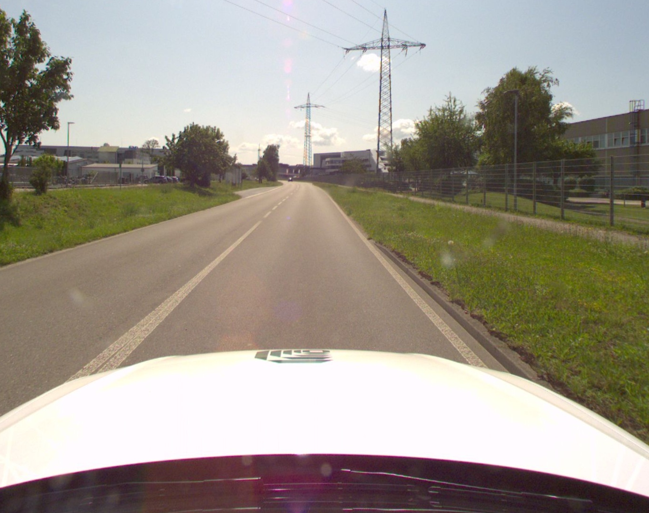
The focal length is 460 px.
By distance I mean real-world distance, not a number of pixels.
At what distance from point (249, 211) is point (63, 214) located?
795 centimetres

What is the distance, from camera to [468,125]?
34782mm

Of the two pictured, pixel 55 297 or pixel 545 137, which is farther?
pixel 545 137

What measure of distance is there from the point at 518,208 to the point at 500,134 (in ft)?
42.2

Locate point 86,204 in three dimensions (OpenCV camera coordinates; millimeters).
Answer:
(-10029, -2118, 18465)

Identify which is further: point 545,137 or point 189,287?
point 545,137

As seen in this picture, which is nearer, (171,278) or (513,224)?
(171,278)

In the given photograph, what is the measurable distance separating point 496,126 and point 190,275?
91.7 ft

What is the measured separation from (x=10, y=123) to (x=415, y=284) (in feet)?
47.6

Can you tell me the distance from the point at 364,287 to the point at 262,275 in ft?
5.42

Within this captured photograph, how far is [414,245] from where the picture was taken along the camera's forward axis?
9321 millimetres

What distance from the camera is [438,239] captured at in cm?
1009

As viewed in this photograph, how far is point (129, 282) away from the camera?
6.78 metres

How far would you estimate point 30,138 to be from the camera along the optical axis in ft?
46.2

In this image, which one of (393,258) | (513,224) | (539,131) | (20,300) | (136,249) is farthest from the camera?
(539,131)

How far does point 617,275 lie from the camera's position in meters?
7.00

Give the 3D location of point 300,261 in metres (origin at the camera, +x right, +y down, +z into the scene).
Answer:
(-0.46, 0.06, 8.57)

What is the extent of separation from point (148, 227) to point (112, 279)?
8.03 meters

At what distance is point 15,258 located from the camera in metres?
8.43

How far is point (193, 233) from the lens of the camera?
12.8 m

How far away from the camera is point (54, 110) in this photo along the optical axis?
1506 centimetres

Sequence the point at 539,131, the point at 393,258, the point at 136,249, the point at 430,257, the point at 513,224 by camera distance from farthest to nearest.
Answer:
the point at 539,131 → the point at 513,224 → the point at 136,249 → the point at 393,258 → the point at 430,257

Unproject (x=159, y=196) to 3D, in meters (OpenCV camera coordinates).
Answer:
(-10.03, -3.52, 26.88)
